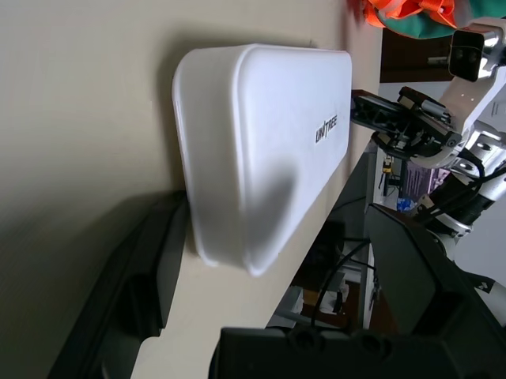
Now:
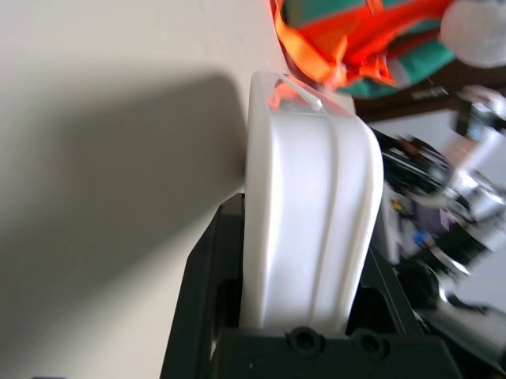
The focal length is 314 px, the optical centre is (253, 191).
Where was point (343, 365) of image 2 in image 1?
on the gripper
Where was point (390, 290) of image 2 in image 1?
on the gripper
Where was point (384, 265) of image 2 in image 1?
on the gripper
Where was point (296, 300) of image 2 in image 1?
out of view
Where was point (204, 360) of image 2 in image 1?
on the gripper
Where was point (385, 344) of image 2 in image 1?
on the gripper
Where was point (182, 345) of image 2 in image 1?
on the gripper
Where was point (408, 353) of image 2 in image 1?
on the gripper
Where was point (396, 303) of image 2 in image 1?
on the gripper
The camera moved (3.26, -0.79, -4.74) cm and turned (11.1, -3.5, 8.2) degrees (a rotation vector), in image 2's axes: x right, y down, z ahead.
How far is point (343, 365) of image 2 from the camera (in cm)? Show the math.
Match in image 1: it moves with the camera, so can't triangulate
Depth by eye ≈ 5.8 cm
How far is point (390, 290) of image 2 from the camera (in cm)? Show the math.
Match in image 1: it moves with the camera, so can't triangulate
Depth by eye ≈ 8.2 cm
